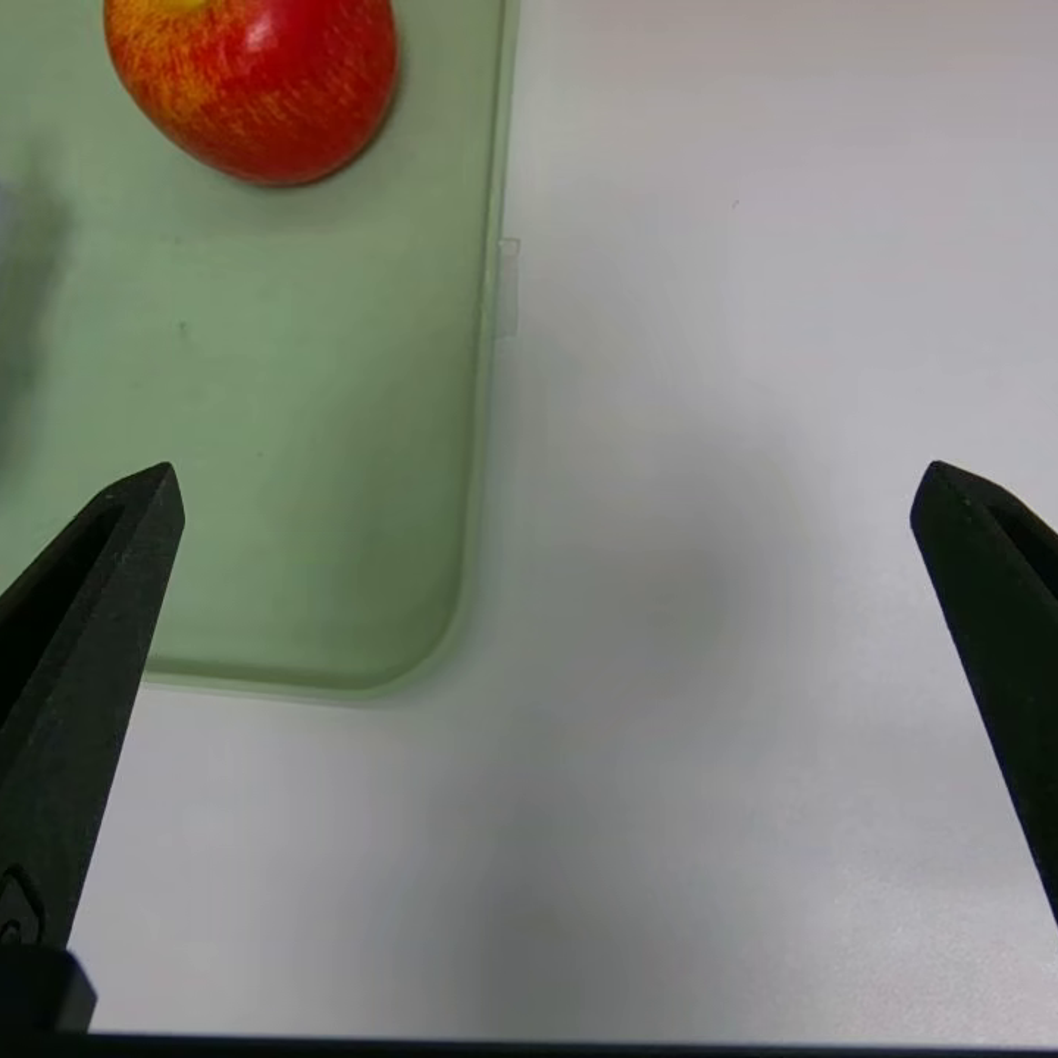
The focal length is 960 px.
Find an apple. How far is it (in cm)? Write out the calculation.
Position in the image: (254, 75)
Endpoints: (130, 93), (393, 93)
Size in pixels = 393 − 130 = 263 px
Physical size ≈ 7.5 cm
Depth = focal length × physical size / size in pixels = 960 × 7.5 / 263 = 27.4 cm
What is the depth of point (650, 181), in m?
0.279
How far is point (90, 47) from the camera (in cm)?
34.8
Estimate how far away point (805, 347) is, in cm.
25.8
